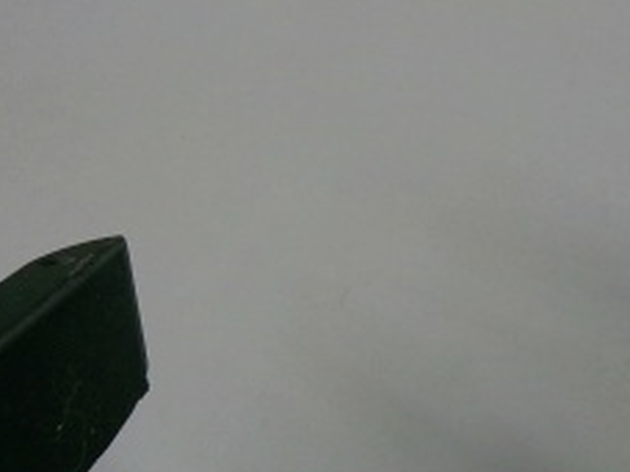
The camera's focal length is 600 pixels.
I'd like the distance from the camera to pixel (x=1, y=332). About 7 cm.
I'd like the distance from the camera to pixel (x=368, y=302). About 17 cm.
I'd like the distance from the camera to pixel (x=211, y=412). About 16 cm.
